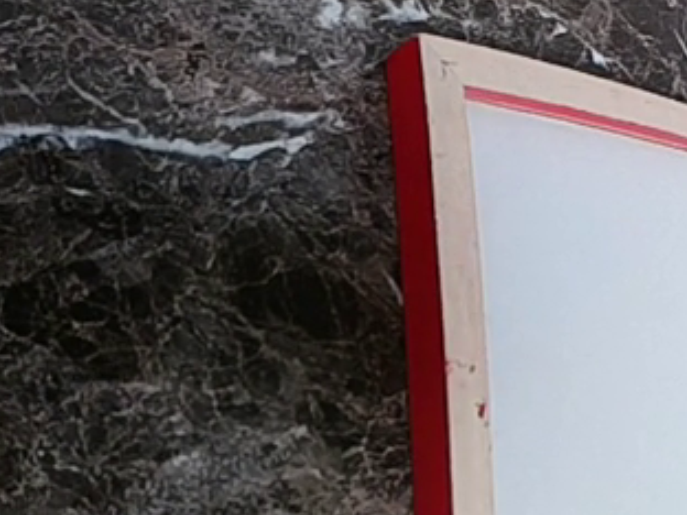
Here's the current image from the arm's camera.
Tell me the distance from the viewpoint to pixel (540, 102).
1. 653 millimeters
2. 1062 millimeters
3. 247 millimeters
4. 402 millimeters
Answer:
3
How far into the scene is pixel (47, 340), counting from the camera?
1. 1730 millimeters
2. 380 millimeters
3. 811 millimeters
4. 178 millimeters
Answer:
4
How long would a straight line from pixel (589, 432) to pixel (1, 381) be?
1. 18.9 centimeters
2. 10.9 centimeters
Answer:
1
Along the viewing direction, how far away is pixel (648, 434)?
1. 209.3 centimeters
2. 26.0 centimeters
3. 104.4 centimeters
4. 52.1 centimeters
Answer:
2
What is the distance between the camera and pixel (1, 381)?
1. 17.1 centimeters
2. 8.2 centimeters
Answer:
1
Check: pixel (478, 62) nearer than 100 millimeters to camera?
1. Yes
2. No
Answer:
2
